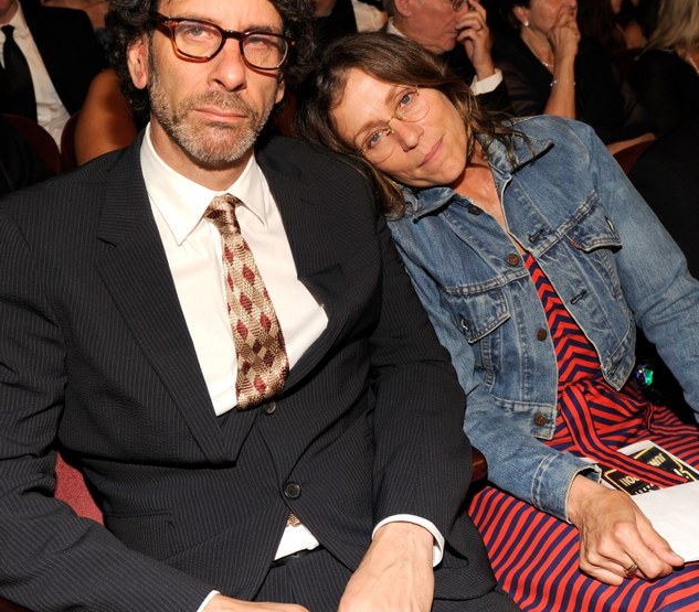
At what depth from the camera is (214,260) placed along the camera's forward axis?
1.73m

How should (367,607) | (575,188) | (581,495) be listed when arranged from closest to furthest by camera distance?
(367,607) < (581,495) < (575,188)

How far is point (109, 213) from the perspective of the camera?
1658 millimetres

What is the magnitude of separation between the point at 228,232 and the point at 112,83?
1.29 m

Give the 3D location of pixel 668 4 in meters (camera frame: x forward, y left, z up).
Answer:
(4.25, -1.54, 1.45)

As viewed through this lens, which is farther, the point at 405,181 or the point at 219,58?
the point at 405,181

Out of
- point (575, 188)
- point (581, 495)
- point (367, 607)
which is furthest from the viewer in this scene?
point (575, 188)

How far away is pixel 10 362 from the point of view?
5.01 ft

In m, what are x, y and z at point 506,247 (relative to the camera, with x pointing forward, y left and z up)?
(2.04, -0.36, 0.14)

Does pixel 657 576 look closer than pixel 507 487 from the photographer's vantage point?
Yes

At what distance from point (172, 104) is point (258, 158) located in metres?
0.28

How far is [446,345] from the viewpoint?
2.08 metres

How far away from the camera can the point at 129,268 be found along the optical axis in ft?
5.32

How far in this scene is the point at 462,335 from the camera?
210 centimetres

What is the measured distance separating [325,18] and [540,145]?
10.6 feet

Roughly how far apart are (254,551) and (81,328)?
1.66ft

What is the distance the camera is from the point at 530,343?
201cm

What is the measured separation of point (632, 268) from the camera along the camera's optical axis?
6.88ft

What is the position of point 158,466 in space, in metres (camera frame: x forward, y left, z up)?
(1.64, 0.35, -0.30)

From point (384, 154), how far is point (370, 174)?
0.19 ft

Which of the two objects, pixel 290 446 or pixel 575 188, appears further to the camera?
pixel 575 188

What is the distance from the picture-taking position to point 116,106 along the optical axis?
108 inches

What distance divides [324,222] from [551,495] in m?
0.73
